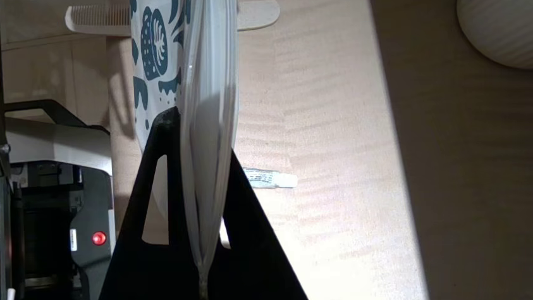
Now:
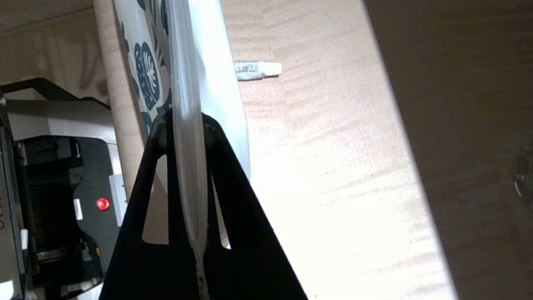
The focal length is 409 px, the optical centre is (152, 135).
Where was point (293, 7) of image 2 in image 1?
[316, 113]
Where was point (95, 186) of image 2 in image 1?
[94, 218]
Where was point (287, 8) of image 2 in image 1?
[310, 113]
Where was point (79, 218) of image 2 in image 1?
[74, 249]
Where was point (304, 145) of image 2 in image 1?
[311, 266]
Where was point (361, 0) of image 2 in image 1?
[390, 113]
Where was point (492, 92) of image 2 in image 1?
[521, 234]
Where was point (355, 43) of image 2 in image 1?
[377, 161]
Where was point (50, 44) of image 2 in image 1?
[66, 60]
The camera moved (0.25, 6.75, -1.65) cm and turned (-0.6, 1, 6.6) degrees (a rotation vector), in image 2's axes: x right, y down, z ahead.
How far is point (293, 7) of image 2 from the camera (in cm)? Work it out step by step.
In image 1: (316, 113)
Lens distortion: small
Without the rotation = (316, 113) rotated by (0.6, -1, -6.6) degrees = (304, 91)
Shift in y = 91 - 7 = 84 px
Pixels from centre = 91 - 135 = -44 px
Depth = (focal length · move down - pixels from centre · move ahead) / shift = (409 · 6.75 - (-44) · (-1.65)) / 84 = (2760.75 - 72.6) / 84 = 2688.15 / 84 = 32.0 cm
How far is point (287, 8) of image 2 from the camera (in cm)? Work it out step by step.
In image 1: (310, 113)
Lens distortion: small
Without the rotation = (310, 113) rotated by (0.6, -1, -6.6) degrees = (298, 91)
Shift in y = 91 - 8 = 83 px
Pixels from centre = 91 - 135 = -44 px
Depth = (focal length · move down - pixels from centre · move ahead) / shift = (409 · 6.75 - (-44) · (-1.65)) / 83 = (2760.75 - 72.6) / 83 = 2688.15 / 83 = 32.4 cm
